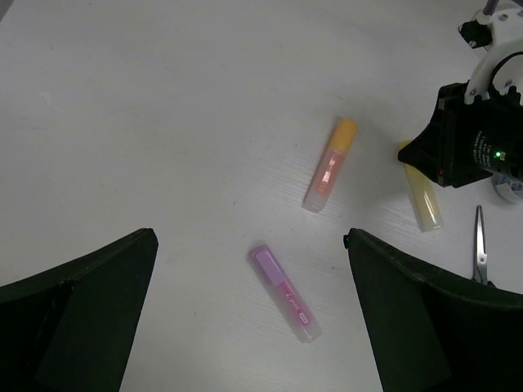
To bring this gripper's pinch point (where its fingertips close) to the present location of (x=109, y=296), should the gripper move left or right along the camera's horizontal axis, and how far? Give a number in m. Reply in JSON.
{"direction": "left", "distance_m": 0.046}

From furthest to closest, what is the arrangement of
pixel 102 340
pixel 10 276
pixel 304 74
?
pixel 304 74 > pixel 10 276 > pixel 102 340

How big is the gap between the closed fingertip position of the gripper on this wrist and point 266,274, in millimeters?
218

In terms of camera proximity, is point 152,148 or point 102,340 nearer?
point 102,340

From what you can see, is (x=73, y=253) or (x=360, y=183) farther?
(x=360, y=183)

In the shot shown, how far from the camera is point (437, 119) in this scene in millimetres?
312

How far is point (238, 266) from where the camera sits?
14.00 inches

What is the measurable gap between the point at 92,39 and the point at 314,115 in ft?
0.915

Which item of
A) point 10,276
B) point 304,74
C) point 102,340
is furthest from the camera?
point 304,74

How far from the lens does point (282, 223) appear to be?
37.1 centimetres

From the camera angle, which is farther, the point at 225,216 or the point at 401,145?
the point at 401,145

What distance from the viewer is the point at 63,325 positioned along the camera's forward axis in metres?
0.082

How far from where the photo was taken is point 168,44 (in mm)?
384

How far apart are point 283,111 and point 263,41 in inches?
3.76

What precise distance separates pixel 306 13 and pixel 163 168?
0.277m

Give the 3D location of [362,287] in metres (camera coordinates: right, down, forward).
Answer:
(0.040, 0.036, 0.131)

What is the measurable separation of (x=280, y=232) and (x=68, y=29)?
342 millimetres

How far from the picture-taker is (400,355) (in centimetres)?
9.4

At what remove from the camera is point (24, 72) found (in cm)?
35.3

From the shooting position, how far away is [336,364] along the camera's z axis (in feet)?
1.165

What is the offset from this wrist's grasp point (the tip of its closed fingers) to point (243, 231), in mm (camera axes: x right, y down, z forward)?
(-17, 19, 214)

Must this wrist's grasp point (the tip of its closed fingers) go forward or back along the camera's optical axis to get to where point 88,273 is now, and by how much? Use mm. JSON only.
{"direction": "back", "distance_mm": 56}

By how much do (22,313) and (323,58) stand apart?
42.4 centimetres

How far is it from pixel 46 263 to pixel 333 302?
12.24 inches

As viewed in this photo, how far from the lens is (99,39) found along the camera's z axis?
372 mm

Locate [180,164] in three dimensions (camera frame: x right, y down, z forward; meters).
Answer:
(-0.094, -0.041, 0.364)

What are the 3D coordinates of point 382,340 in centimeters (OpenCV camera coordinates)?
(4.1, 4.8, 10.8)
